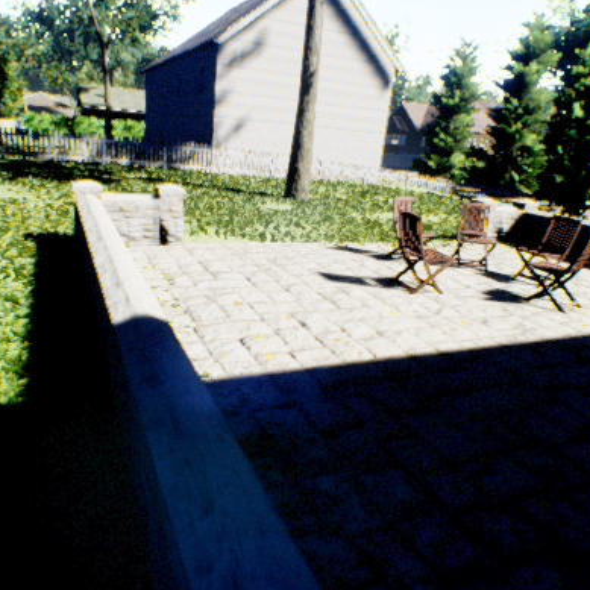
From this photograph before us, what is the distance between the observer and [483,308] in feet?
22.4

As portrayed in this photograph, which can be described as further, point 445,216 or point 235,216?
point 445,216

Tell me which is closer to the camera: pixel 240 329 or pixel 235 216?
pixel 240 329

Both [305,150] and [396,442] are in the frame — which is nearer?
[396,442]

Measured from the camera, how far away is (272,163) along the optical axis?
2407 centimetres

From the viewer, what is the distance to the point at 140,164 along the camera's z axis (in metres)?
24.0

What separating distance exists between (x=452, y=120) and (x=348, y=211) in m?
25.8

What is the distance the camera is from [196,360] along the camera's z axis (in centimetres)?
441

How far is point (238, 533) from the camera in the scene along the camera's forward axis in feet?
4.96

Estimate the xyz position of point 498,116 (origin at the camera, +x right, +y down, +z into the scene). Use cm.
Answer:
(1272, -1128, 3120)

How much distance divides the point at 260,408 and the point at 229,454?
73.3 inches

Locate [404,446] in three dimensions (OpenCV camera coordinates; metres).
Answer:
(0.77, 1.08, 3.53)

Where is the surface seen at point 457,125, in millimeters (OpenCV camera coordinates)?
(11820, -12479, 36185)

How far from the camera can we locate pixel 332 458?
10.8 ft

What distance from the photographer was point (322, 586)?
2354 millimetres

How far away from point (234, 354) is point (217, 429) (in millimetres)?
2565

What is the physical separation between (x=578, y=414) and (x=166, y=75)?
113 ft

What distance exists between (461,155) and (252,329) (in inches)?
1338

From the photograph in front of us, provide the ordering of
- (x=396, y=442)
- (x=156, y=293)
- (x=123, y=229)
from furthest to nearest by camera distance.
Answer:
(x=123, y=229), (x=156, y=293), (x=396, y=442)

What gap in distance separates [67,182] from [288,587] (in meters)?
15.9

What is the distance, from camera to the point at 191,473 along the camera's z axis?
1.77 metres

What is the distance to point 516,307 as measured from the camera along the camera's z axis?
7076 mm

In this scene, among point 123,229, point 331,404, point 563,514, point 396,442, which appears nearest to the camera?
point 563,514
